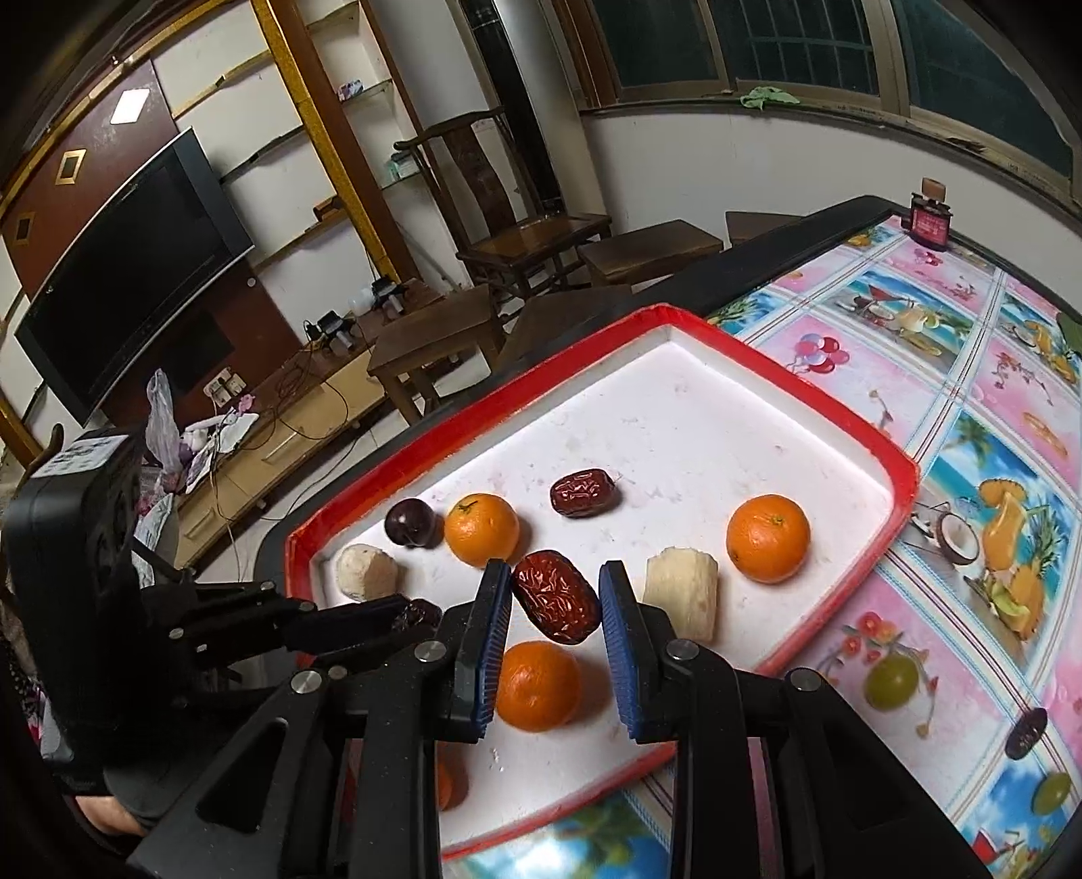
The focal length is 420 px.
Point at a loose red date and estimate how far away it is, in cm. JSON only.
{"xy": [582, 494], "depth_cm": 19.9}
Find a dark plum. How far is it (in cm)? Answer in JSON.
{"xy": [410, 522], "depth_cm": 21.3}
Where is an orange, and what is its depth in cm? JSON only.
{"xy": [537, 685], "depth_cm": 13.3}
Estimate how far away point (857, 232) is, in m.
0.346
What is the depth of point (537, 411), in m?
0.267
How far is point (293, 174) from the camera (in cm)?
118.4
